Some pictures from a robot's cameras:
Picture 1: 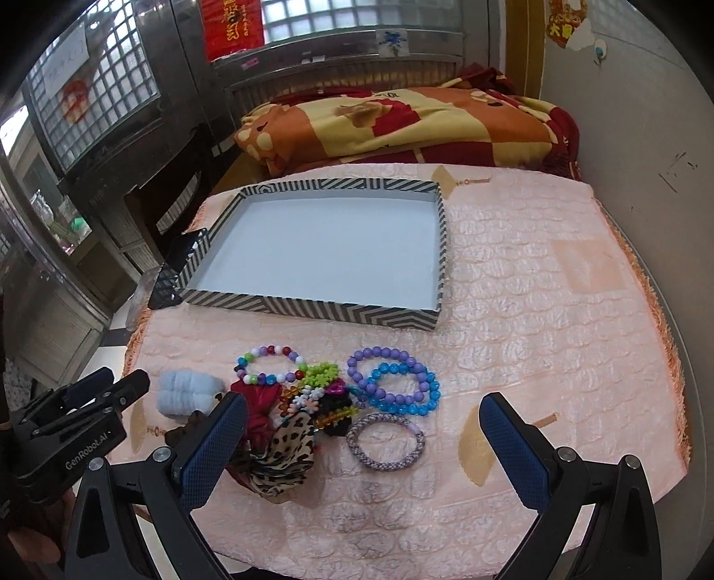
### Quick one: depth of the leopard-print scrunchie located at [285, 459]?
18.9 cm.

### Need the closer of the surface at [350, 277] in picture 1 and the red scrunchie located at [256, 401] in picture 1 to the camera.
The red scrunchie located at [256, 401] in picture 1, I think.

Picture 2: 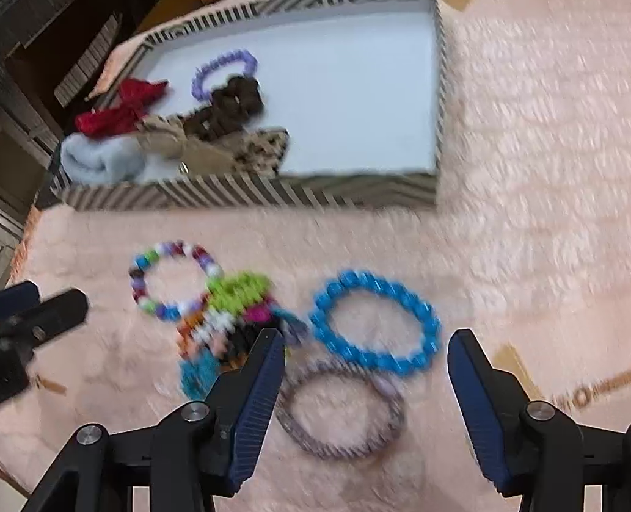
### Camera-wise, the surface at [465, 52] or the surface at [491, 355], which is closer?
That's the surface at [491, 355].

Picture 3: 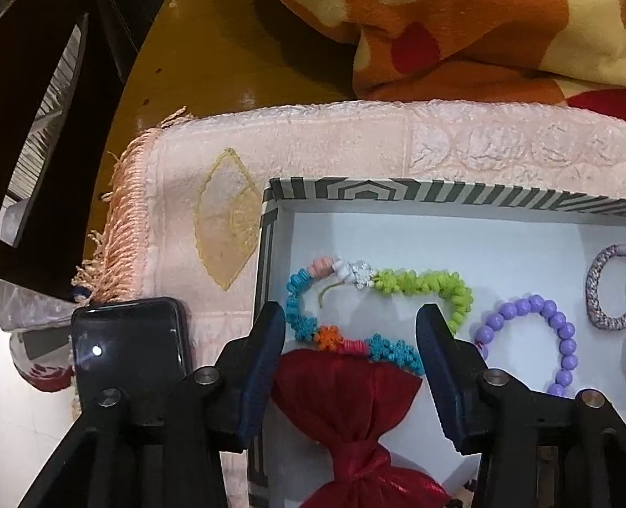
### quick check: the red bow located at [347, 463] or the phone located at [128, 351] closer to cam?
The closer one is the red bow.

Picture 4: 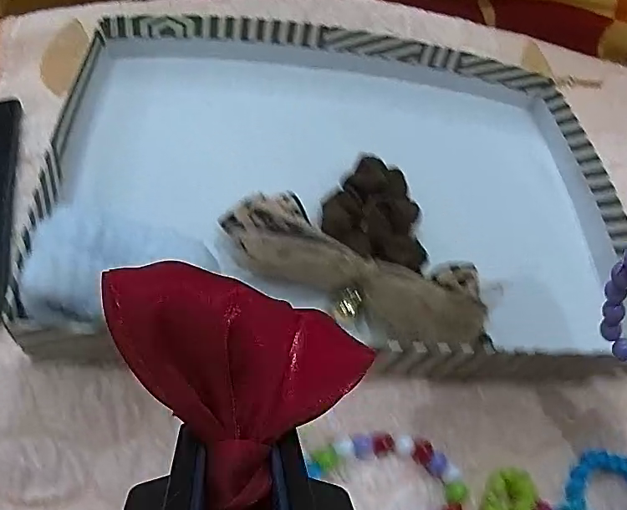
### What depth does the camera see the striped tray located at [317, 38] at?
Somewhere near 32.7 cm.

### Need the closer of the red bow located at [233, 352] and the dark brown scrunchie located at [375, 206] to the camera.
The red bow is closest.

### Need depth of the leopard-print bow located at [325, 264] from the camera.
The depth is 22.2 cm.

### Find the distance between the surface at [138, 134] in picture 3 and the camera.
The surface at [138, 134] in picture 3 sits about 20.8 cm away.

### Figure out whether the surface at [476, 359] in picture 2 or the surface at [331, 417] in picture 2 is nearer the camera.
The closer one is the surface at [476, 359] in picture 2.

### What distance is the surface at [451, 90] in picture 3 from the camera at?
About 17.7 cm from the camera.

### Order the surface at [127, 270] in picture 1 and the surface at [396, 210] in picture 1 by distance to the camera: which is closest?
The surface at [396, 210] in picture 1, it seems.

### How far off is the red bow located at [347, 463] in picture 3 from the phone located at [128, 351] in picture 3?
Somewhere around 11.8 cm.

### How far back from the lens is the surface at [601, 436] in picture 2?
I'd estimate 6.1 cm.

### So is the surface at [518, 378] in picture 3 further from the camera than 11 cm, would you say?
Yes

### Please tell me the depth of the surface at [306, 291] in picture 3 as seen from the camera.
About 16.1 cm.

